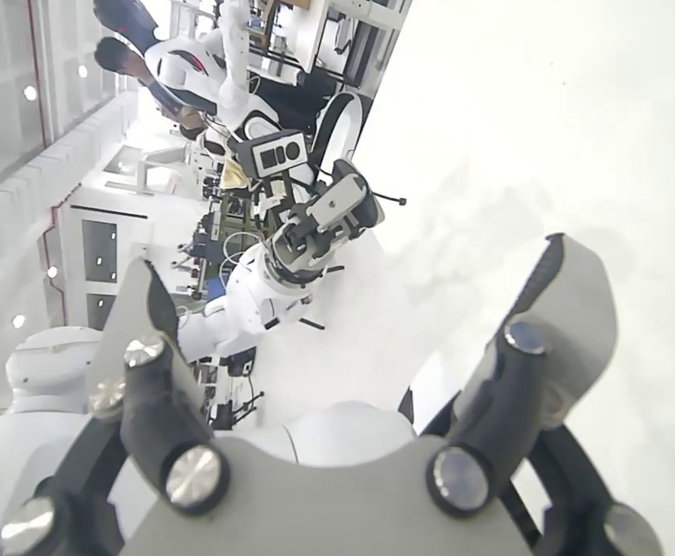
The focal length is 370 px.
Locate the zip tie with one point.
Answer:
(403, 202)

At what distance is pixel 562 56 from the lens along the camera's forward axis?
270 mm

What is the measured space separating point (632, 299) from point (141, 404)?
0.895 feet

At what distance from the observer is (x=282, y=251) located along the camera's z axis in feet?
1.005

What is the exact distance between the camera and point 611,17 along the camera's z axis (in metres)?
0.235

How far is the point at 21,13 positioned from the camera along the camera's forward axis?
3.714m

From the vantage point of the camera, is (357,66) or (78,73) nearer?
(357,66)

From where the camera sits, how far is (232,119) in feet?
5.118

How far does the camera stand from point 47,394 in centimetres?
49.7

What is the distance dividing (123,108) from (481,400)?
255.93 inches

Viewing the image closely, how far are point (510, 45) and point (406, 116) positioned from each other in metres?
0.184

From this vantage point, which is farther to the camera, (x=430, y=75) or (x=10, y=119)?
(x=10, y=119)

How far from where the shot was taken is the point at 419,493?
60 mm

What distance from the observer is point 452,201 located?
38.5cm

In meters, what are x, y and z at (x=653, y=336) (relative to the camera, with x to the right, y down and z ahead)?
(0.191, 0.033, 0.210)

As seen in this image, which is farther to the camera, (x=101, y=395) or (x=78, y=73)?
(x=78, y=73)

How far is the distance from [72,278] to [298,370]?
414.9 centimetres

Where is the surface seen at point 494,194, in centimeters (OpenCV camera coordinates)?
(15.6, -8.4, 33.0)
